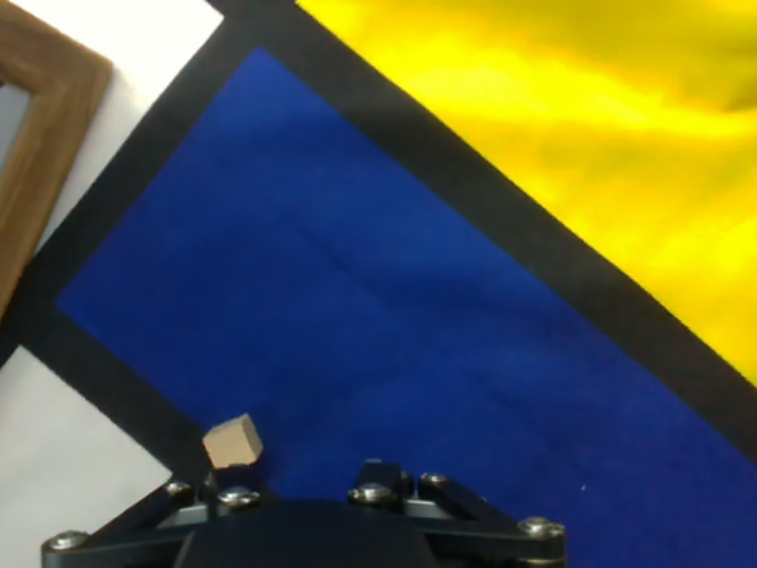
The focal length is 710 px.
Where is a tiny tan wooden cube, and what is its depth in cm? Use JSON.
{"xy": [234, 444], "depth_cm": 32.7}
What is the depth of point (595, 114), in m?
0.323
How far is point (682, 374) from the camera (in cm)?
33.0
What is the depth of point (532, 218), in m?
0.330
